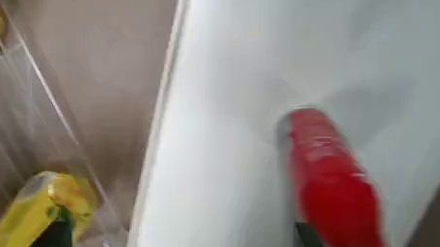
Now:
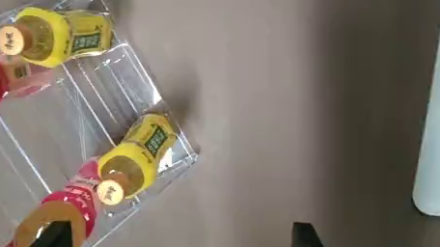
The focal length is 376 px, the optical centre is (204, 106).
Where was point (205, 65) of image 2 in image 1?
[155, 108]
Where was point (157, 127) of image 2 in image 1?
[60, 211]
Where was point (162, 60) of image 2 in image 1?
[85, 89]
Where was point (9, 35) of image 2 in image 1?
out of view
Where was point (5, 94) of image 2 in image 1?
out of view
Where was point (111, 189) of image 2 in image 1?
out of view
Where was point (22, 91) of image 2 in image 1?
out of view
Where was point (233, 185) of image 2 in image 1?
out of view
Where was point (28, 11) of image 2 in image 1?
out of view
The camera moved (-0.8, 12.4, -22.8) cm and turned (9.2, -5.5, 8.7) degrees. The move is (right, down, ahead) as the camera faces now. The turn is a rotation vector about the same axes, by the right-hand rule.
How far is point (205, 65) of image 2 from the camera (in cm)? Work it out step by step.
Same point in image 1: (155, 108)
Lens distortion: small
With the camera's turn undone = (155, 108) rotated by (-9.2, 5.5, -8.7) degrees = (196, 173)
Disparity in y = 173 - 65 = 108 px
Pixels from centre = 173 - 106 = 67 px
Depth = (focal length * move down - pixels from centre * move ahead) / disparity = (376 * 12.4 - 67 * (-22.8)) / 108 = (4662.4 - (-1527.6)) / 108 = 6190 / 108 = 57.3 cm
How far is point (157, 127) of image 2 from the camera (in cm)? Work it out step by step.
Same point in image 1: (60, 211)
Lens distortion: small
With the camera's turn undone = (60, 211) rotated by (-9.2, 5.5, -8.7) degrees = (115, 294)
Disparity in y = 294 - 127 = 167 px
Pixels from centre = 294 - 106 = 188 px
Depth = (focal length * move down - pixels from centre * move ahead) / disparity = (376 * 12.4 - 188 * (-22.8)) / 167 = (4662.4 - (-4286.4)) / 167 = 8948.8 / 167 = 53.6 cm
